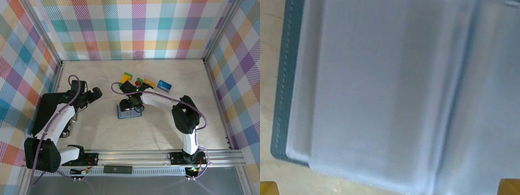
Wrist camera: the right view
what's the real distance the card holder near (451, 92) to point (300, 16)
Answer: 7.8 centimetres
Distance between point (462, 106) and point (516, 163) please
Answer: 3.4 centimetres
Along the viewing direction, how far away is the card holder near (451, 92)?
Answer: 14.0 centimetres
What is the distance between point (399, 40) and point (452, 36), measured point to point?
Answer: 2.2 centimetres
